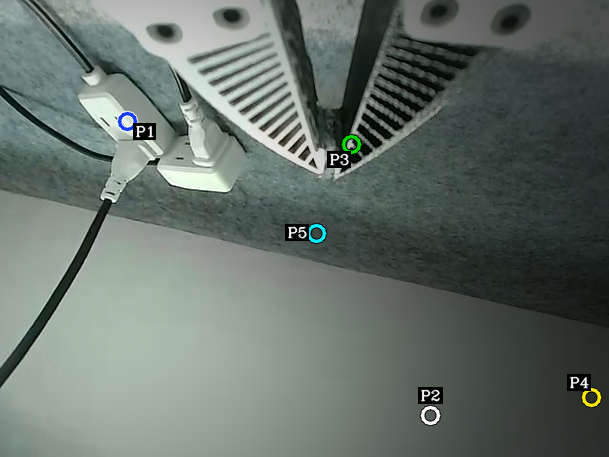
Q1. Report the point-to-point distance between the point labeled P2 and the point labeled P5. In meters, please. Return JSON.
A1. {"estimate_m": 0.153}

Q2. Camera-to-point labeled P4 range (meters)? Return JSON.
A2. {"estimate_m": 0.295}

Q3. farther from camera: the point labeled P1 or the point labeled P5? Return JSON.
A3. {"estimate": "point labeled P5"}

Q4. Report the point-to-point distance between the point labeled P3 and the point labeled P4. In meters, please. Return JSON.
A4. {"estimate_m": 0.293}

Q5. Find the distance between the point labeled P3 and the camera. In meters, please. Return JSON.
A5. {"estimate_m": 0.115}

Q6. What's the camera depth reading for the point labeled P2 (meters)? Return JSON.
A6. {"estimate_m": 0.306}

